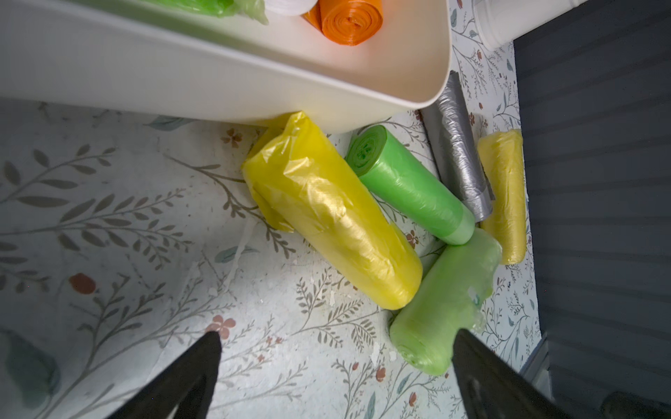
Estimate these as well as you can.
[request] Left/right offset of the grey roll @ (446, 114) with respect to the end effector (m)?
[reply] Right by 0.107 meters
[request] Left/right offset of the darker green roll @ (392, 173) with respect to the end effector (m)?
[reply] Right by 0.041 meters
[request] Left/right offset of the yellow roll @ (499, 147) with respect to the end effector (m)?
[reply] Right by 0.206 meters
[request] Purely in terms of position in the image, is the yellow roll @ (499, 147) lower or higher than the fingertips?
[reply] Higher
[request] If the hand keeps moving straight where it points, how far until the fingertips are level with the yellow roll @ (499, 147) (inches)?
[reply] 9.1 inches
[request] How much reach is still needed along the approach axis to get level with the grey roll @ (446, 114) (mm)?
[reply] 177 millimeters
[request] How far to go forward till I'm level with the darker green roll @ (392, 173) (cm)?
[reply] 9.7 centimeters
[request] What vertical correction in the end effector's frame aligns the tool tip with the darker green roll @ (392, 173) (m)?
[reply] Up by 0.034 meters
